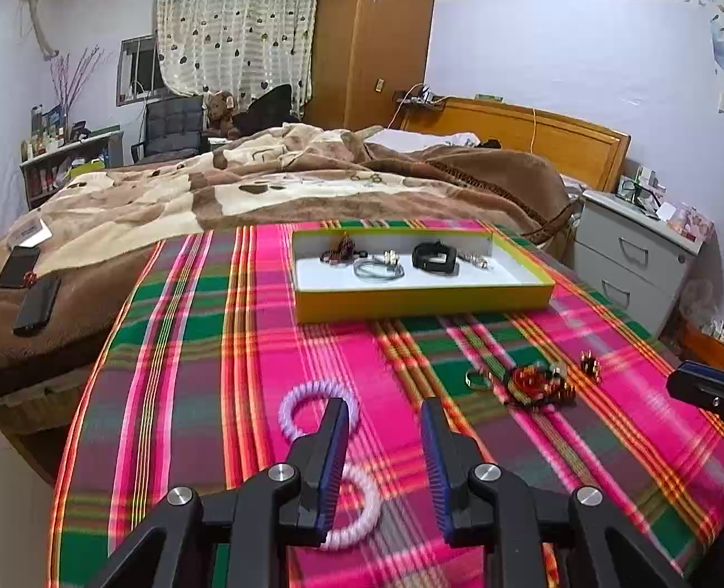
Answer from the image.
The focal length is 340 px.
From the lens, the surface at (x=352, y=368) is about 25.4 cm away.
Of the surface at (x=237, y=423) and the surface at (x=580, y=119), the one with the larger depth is the surface at (x=580, y=119).
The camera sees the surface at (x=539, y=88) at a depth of 127.8 cm.
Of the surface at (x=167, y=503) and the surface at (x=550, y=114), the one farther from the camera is the surface at (x=550, y=114).
